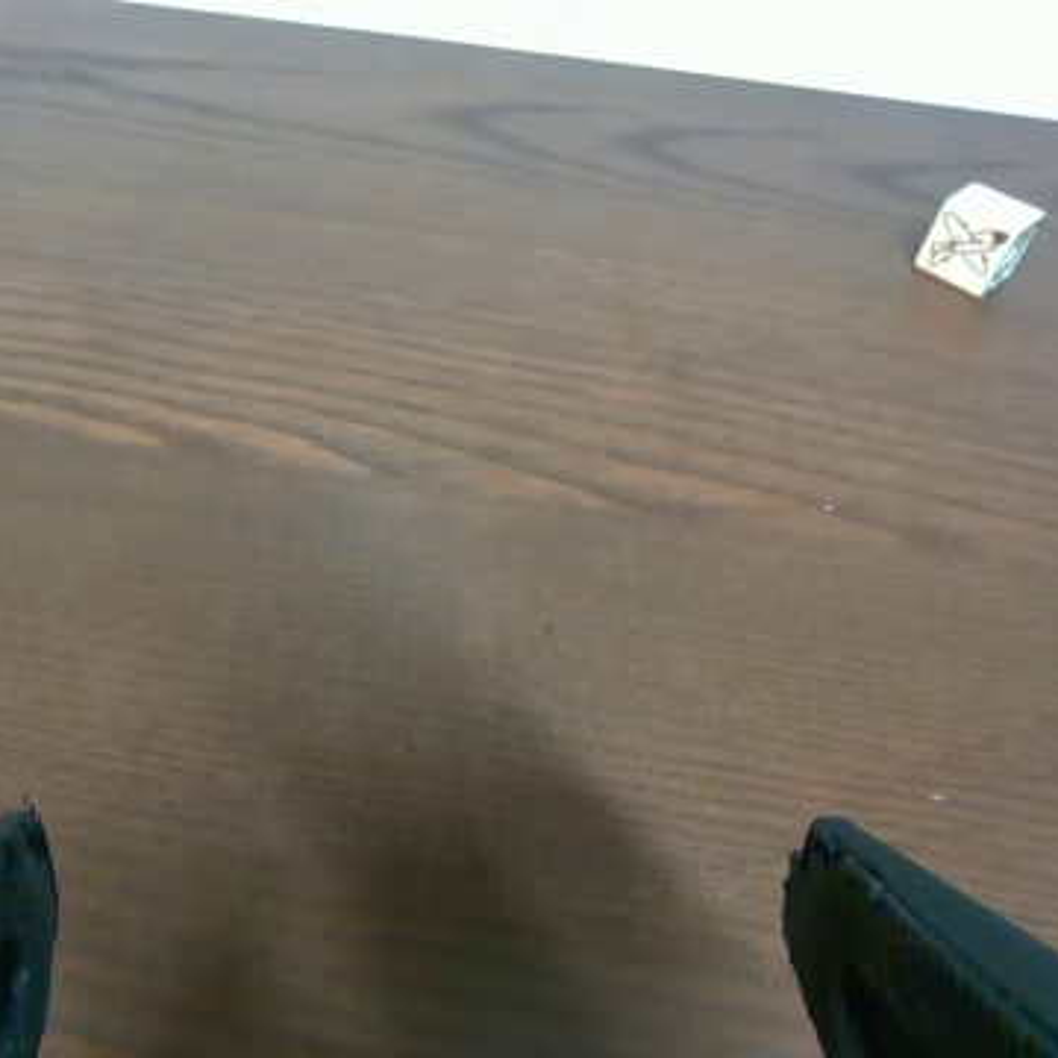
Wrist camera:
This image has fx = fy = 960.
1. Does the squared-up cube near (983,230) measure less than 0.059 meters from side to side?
yes
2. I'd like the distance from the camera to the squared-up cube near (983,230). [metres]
0.365
